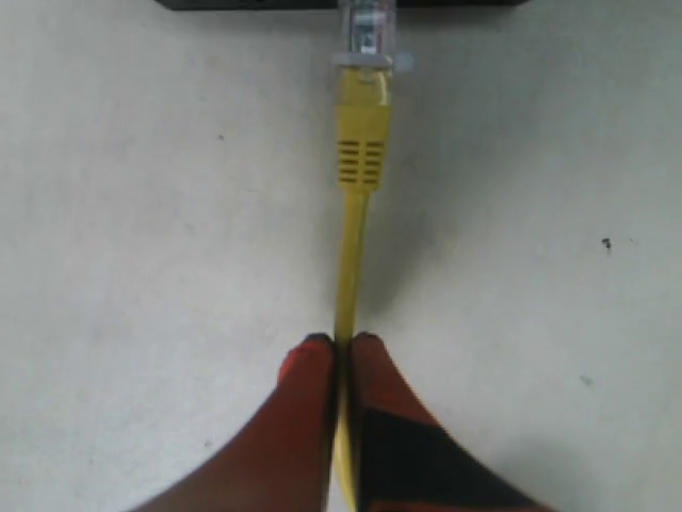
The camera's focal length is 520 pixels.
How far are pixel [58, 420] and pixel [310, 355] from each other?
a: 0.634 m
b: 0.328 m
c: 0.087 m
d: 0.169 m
c
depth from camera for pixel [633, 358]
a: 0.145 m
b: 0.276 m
a
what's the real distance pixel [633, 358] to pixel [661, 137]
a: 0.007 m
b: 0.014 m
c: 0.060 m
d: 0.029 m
c
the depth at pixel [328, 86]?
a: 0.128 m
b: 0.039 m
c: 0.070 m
a
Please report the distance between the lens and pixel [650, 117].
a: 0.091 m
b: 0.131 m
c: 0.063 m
b
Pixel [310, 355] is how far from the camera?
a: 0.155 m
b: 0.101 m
b
